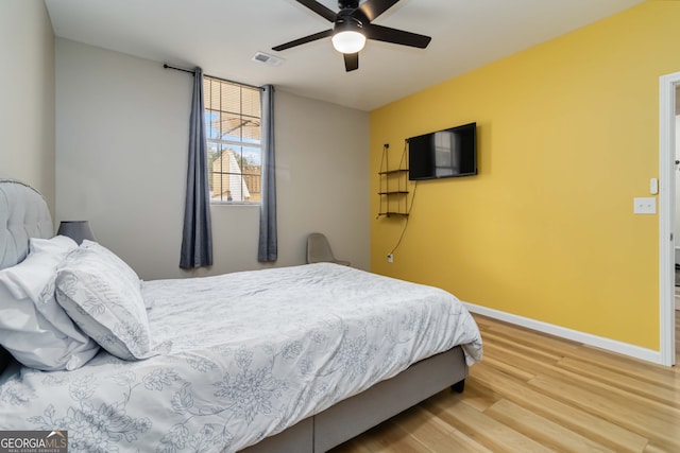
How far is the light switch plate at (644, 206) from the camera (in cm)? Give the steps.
Opposite edges: (633, 205), (656, 205)
Physical size ~ 18.7 cm
Size in the image = 656 - 633 = 23 px
Focal length ~ 310 px
Distance = focal length * physical size / size in the image = 310 * 18.7 / 23 = 252.0 cm
